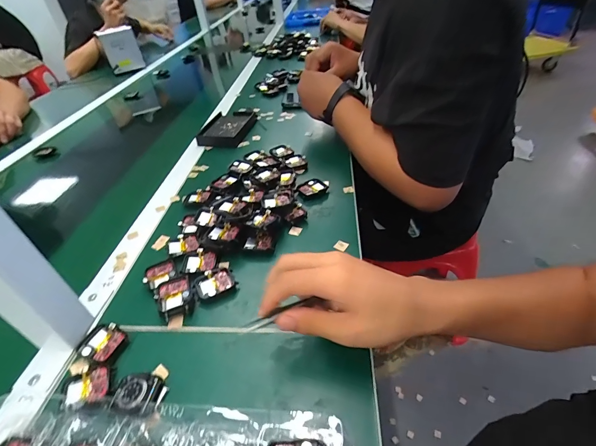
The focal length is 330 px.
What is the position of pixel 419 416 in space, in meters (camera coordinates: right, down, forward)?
(0.343, 0.547, 0.922)

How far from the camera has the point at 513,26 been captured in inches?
21.28

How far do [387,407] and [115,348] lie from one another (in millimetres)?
853

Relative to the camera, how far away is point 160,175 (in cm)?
164.1

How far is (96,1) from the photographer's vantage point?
136.3 centimetres

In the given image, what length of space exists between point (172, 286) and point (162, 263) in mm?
56

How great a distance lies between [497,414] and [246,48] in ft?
5.585

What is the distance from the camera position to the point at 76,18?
1.370 metres

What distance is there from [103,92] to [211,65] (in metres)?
0.756

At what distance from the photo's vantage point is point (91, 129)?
1.926m

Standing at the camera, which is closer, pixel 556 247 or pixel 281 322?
pixel 281 322

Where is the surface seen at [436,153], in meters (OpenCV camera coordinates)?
(0.191, -0.096, 0.451)

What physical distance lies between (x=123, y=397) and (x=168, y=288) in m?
0.117

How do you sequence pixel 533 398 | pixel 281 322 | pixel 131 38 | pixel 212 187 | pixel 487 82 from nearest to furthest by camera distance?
1. pixel 281 322
2. pixel 487 82
3. pixel 212 187
4. pixel 533 398
5. pixel 131 38

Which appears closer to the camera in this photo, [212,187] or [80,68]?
[212,187]

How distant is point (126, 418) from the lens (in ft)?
0.845

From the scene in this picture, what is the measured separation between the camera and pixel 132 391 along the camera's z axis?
28.9 centimetres

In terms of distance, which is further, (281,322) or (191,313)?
(191,313)

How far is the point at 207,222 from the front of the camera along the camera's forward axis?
1.514 ft

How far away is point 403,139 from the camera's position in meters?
0.457

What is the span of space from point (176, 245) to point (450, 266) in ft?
2.536

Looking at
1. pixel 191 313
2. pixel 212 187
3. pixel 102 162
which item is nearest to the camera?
pixel 191 313

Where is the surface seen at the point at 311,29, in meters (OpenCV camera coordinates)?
(0.088, -1.262, 2.125)
